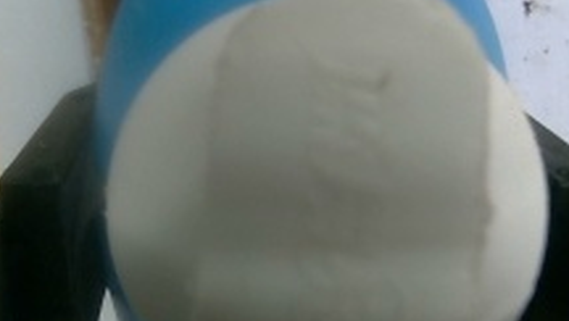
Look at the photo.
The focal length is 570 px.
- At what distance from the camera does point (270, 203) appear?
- From the lens, point (270, 203) is about 5.7 cm away.
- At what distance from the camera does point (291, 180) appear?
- From the lens, point (291, 180) is about 5.7 cm away.
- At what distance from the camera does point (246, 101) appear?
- From the lens, point (246, 101) is about 5.7 cm away.
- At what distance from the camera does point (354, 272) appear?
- From the lens, point (354, 272) is about 5.9 cm away.
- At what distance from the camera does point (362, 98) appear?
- From the lens, point (362, 98) is about 5.7 cm away.
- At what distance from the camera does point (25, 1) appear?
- From the lens, point (25, 1) is about 31.6 cm away.
